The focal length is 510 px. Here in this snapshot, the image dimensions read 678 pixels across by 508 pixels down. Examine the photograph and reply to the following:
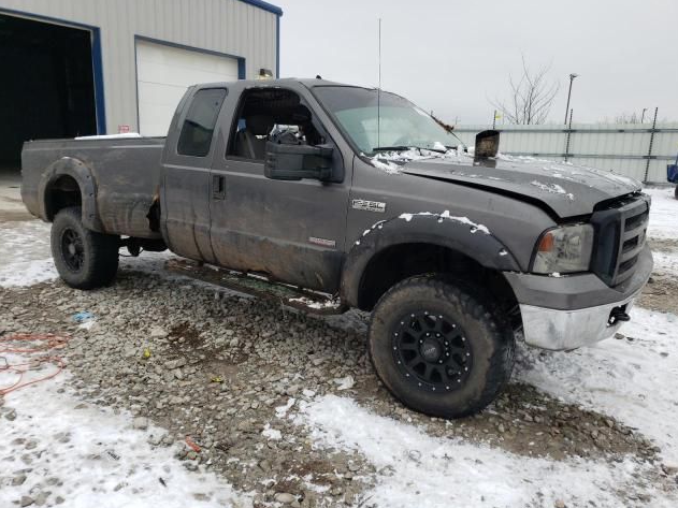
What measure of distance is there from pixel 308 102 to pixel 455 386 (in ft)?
6.84

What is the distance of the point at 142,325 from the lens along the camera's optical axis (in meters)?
4.29

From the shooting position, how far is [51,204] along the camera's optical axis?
17.2ft

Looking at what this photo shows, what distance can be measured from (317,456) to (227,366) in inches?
48.5

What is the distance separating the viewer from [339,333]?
13.8 ft

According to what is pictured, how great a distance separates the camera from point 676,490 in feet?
7.98

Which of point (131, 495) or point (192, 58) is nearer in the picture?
point (131, 495)

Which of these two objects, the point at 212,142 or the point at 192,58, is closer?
the point at 212,142

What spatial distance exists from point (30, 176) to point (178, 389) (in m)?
3.48

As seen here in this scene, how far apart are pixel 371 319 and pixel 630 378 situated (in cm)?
194

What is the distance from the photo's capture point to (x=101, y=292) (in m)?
5.09

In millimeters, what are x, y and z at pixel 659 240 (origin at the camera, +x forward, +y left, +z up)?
(8287, -5250, 229)

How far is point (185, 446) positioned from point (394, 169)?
1950 millimetres

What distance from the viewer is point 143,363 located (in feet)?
11.9

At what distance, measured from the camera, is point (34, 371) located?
344cm

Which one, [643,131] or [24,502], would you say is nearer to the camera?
[24,502]

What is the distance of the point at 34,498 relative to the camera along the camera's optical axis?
226 centimetres

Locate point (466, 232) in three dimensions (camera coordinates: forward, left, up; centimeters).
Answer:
(269, -68, 11)

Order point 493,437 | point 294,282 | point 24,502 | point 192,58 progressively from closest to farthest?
point 24,502 → point 493,437 → point 294,282 → point 192,58

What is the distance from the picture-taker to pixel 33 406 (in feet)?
9.84

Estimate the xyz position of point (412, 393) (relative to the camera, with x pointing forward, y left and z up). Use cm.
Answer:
(298, -43, -82)

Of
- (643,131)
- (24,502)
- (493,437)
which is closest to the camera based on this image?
(24,502)

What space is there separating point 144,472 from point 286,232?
1.71 meters
